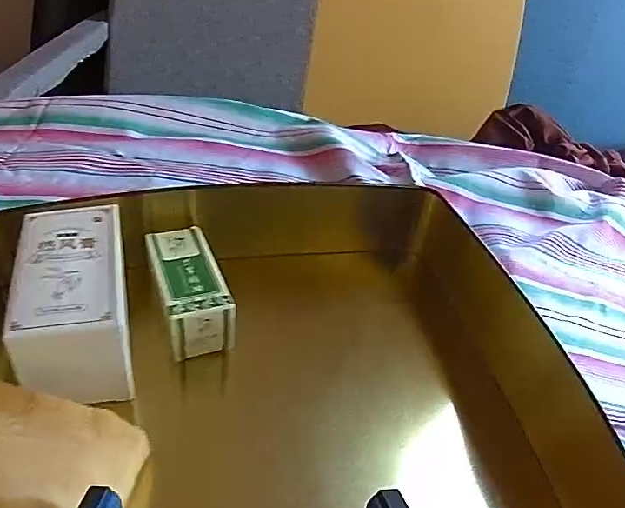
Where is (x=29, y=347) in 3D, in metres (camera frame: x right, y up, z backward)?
(-0.114, -0.035, -0.192)

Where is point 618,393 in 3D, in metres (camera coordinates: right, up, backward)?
(0.200, -0.078, -0.295)

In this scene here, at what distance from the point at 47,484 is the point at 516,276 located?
1.081 ft

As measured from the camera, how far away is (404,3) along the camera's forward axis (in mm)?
885

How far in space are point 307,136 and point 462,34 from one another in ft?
1.982

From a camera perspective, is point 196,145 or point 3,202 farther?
point 196,145

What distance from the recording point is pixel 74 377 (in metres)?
0.209

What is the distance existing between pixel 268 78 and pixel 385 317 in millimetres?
740

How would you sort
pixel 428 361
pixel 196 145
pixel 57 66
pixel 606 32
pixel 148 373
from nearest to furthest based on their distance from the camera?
1. pixel 148 373
2. pixel 428 361
3. pixel 196 145
4. pixel 57 66
5. pixel 606 32

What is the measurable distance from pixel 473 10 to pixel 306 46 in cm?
31.8

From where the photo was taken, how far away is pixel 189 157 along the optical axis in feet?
1.413

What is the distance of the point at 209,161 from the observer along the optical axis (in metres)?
0.430

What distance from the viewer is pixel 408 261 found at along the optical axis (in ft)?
1.150

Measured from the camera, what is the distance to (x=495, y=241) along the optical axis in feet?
1.334

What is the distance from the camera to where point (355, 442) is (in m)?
0.234

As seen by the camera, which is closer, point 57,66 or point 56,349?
point 56,349

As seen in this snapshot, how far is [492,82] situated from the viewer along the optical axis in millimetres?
944

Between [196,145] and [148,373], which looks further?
[196,145]

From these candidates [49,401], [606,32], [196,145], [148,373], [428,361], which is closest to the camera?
[49,401]

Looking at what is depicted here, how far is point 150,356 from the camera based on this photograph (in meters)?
0.255

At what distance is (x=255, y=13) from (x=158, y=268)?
77.1 centimetres

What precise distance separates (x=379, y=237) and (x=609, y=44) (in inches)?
35.72

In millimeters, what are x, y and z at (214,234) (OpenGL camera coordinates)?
(-58, 12, -313)
